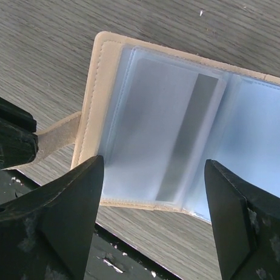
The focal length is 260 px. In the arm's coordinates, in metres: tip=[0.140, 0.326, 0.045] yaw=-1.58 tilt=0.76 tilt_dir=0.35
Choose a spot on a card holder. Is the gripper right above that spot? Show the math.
Card holder: at (237, 131)
Going straight down, the gripper lands at: (155, 161)
Error right in the image: about 0.046 m
Error up in the image: about 0.018 m
Image right, in the arm's axes = (cos(yaw), sin(yaw)) = (cos(-1.58), sin(-1.58)) = (-0.009, -1.000)
Image up, in the arm's axes = (-sin(yaw), cos(yaw)) = (1.000, -0.009)
Move = error right * image right + error up * image up = 0.046 * (-0.009, -1.000) + 0.018 * (1.000, -0.009) = (0.018, -0.046) m
Goal = tip + move = (0.140, 0.326) + (0.018, -0.046) = (0.158, 0.280) m
Length of the move = sqrt(0.018^2 + (-0.046)^2) = 0.049 m
Lined up (within 0.02 m)? 0.049 >= 0.02, so no
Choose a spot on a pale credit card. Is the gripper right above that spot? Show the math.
Pale credit card: at (153, 119)
Going straight down, the gripper lands at: (155, 161)
Error right in the image: about 0.000 m
Error up in the image: about 0.025 m
Image right, in the arm's axes = (cos(yaw), sin(yaw)) = (cos(-1.58), sin(-1.58)) = (-0.009, -1.000)
Image up, in the arm's axes = (-sin(yaw), cos(yaw)) = (1.000, -0.009)
Move = error right * image right + error up * image up = 0.000 * (-0.009, -1.000) + 0.025 * (1.000, -0.009) = (0.025, 0.000) m
Goal = tip + move = (0.140, 0.326) + (0.025, 0.000) = (0.165, 0.326) m
Length of the move = sqrt(0.025^2 + 0.000^2) = 0.025 m
Lined up (within 0.02 m)? 0.025 >= 0.02, so no
